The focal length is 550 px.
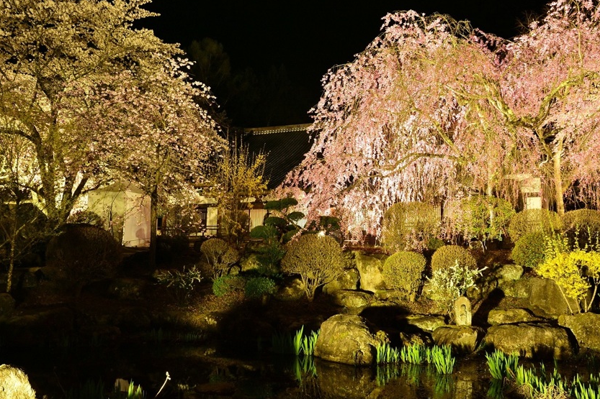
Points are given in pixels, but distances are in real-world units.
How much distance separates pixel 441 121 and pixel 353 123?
2188mm

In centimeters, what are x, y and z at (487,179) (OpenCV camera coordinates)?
(429, -46, 1252)

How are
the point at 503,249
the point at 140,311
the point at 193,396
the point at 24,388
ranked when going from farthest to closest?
the point at 503,249, the point at 140,311, the point at 193,396, the point at 24,388

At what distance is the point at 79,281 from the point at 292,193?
20.0 ft

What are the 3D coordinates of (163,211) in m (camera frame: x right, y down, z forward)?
(-4.02, 0.34, 16.13)

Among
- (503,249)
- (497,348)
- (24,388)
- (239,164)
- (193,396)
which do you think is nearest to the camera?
(24,388)

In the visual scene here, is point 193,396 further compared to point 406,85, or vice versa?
point 406,85

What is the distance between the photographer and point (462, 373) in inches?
320

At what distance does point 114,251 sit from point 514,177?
9598 mm

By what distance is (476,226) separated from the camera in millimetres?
13099

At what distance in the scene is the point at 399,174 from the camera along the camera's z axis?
12769 millimetres

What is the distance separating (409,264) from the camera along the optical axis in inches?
459

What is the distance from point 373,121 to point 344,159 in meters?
1.22

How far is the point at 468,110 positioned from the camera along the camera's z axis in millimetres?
11883

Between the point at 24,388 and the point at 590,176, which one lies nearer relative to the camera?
the point at 24,388

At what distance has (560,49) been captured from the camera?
1251cm

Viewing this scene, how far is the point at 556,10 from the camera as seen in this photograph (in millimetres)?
12969

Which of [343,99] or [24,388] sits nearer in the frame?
[24,388]

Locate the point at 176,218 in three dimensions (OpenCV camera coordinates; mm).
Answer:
(-4170, 633, 18394)

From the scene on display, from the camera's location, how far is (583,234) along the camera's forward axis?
39.3ft

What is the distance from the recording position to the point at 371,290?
41.9 feet

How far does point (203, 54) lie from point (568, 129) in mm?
19463

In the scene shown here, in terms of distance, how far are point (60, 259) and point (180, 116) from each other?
572cm
